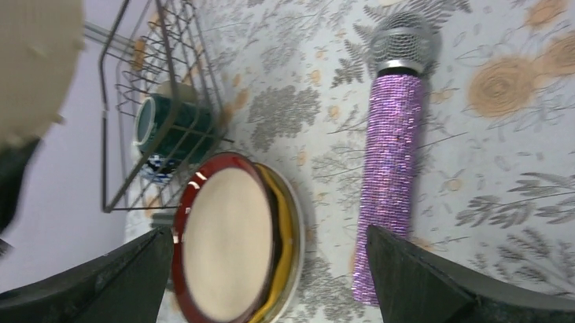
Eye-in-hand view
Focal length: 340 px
Operator: How far forward until the jaws are level with the purple glitter cylinder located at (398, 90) (cm)?
Robot: about 14.8 cm
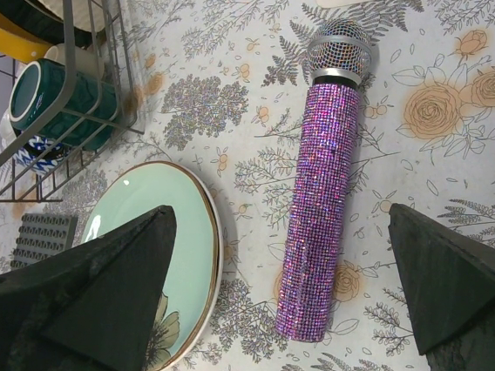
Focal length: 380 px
Operator: How far forward until the jaws are level with the teal mug (cm)?
Robot: about 22.9 cm
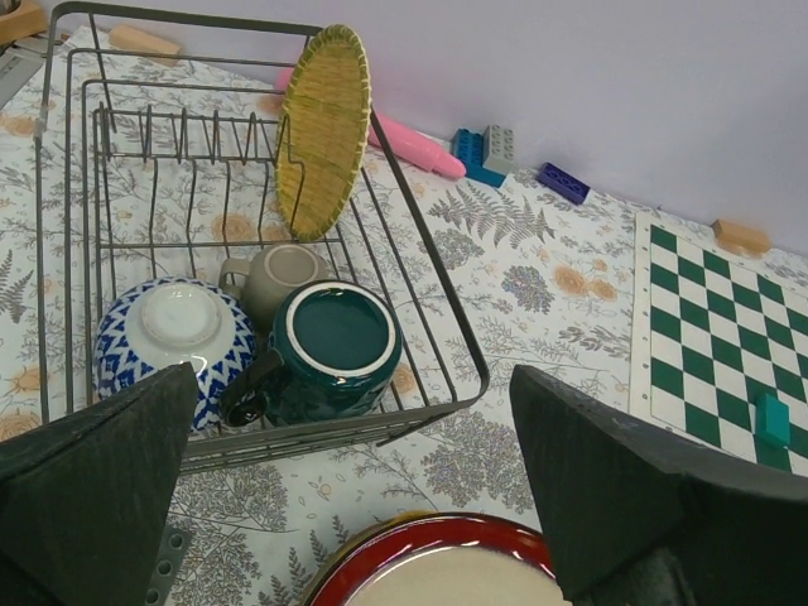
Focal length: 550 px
Operator: How far forward until the jaws are level with the yellow woven-look plate located at (328, 91) (cm)?
Robot: about 36.1 cm
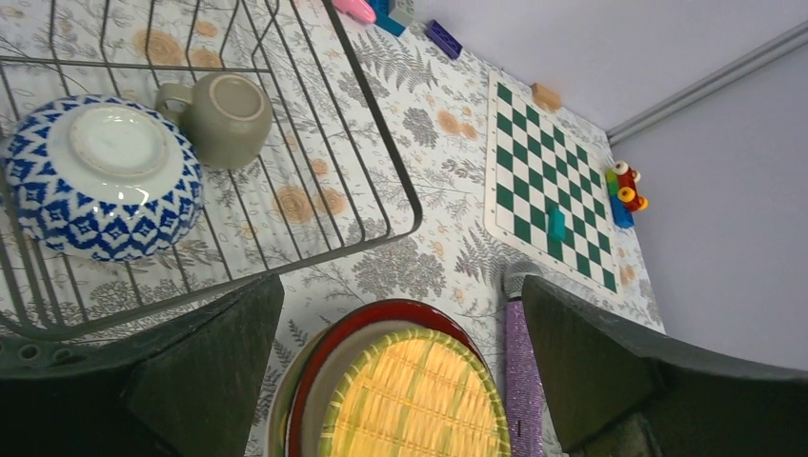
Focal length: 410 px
Operator: How far forward until the jaws are level with the blue-white bowl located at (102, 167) (cm)?
Robot: about 9.6 cm
